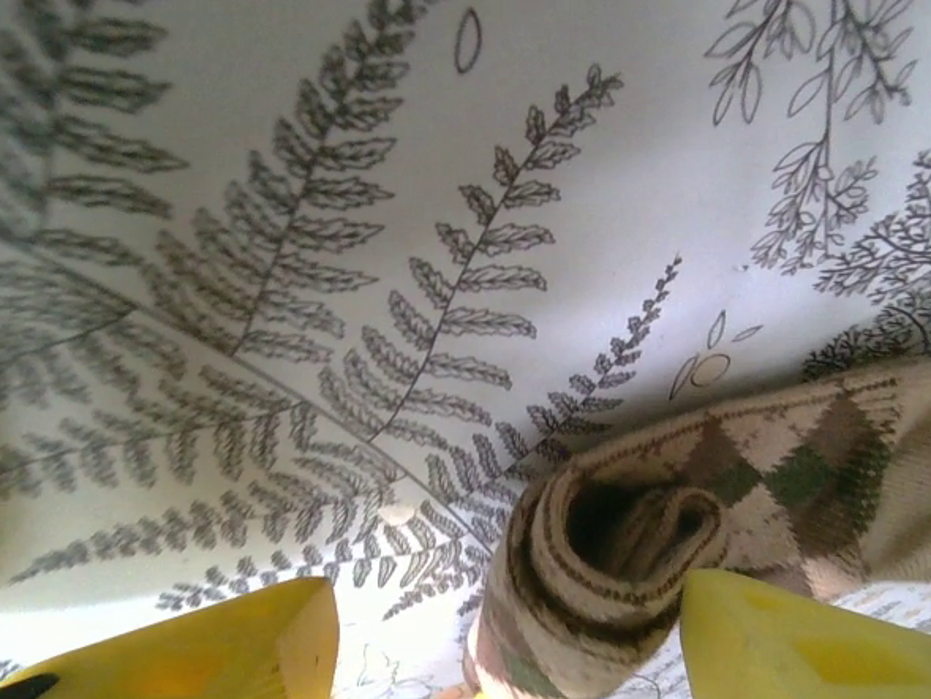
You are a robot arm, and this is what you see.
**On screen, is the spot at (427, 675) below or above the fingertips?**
below

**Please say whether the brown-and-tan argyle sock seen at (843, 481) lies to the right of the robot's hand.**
yes

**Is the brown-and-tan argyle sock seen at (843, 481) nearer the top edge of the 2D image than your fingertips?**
yes

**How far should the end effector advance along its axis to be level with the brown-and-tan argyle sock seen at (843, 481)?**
approx. 2.7 centimeters

